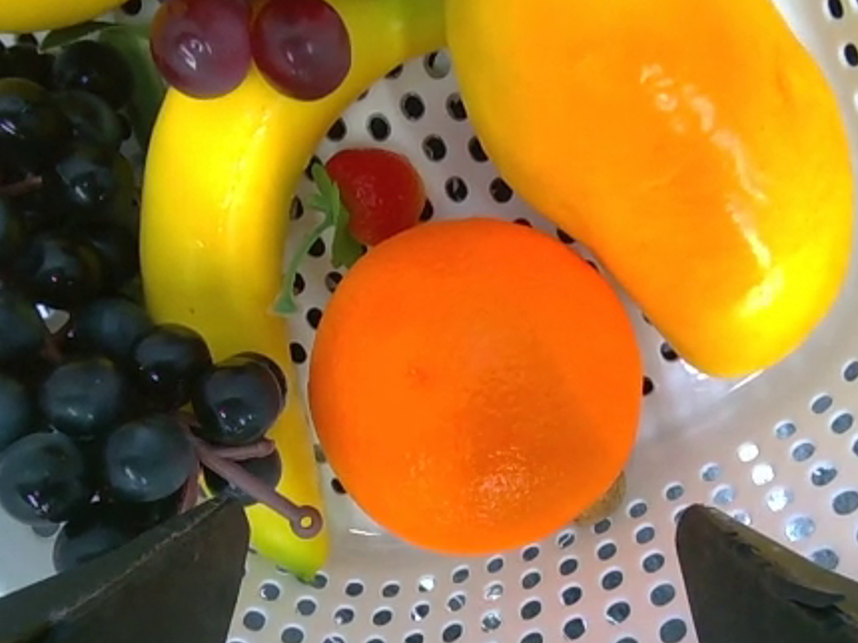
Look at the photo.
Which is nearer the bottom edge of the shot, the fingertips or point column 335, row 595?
Point column 335, row 595.
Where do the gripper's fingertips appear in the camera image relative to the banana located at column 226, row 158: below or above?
Below.
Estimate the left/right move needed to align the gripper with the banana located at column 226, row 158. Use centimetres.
Left 5.4 centimetres.
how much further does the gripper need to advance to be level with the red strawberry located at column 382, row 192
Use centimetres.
About 8.7 centimetres.
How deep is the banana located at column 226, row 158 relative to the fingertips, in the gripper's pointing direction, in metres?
About 0.076 metres.
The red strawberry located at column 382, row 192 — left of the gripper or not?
Yes.
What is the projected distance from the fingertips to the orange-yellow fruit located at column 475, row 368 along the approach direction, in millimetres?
About 30 millimetres.
